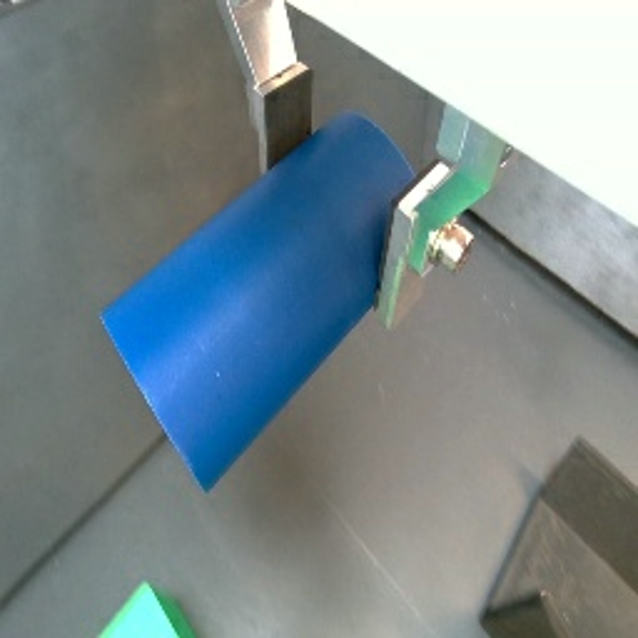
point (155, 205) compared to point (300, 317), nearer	point (300, 317)
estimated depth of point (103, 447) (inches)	10
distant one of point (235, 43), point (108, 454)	point (108, 454)
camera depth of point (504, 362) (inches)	12
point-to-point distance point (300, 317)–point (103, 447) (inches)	8
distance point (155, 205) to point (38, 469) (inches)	6
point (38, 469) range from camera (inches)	9
